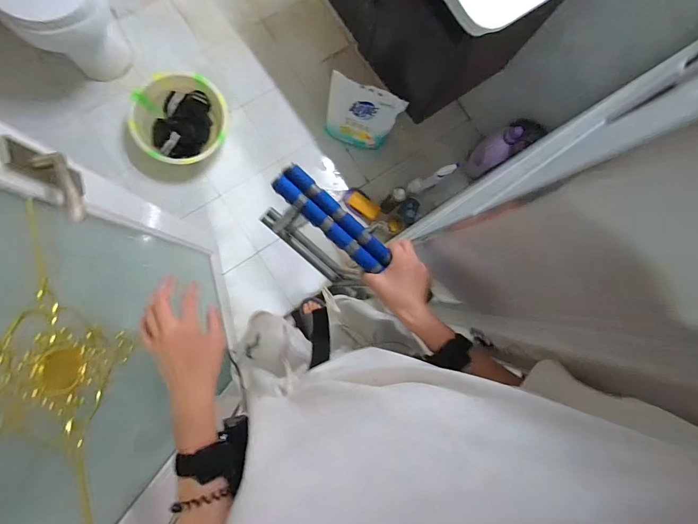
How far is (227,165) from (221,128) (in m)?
0.155

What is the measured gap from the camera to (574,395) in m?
0.278

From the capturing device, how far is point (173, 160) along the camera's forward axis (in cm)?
147.7

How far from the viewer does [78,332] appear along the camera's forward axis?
0.528 metres

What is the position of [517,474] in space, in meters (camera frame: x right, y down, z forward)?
(0.097, 0.122, 0.197)

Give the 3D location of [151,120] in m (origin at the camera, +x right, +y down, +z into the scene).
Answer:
(-0.821, -0.591, 1.433)

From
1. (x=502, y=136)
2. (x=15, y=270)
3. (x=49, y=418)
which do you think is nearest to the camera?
(x=49, y=418)

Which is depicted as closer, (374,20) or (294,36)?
(374,20)

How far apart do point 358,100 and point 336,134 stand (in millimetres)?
223

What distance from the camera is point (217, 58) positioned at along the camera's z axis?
1550 millimetres

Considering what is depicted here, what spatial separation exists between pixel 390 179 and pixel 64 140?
4.388ft

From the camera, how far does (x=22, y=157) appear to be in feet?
1.551

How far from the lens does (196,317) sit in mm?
447

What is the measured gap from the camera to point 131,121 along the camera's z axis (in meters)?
1.401

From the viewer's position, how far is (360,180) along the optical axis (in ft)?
5.389

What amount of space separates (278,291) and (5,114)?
1210 millimetres

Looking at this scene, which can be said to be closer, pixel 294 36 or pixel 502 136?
pixel 502 136

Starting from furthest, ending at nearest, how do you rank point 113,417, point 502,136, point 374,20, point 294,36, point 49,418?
point 294,36, point 502,136, point 374,20, point 113,417, point 49,418

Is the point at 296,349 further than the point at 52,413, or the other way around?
the point at 296,349

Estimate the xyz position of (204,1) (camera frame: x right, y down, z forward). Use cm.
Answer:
(-65.4, -117.9, 155.5)

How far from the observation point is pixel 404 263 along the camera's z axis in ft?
1.659

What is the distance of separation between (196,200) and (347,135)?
2.343 feet

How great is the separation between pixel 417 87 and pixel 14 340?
118.9 centimetres
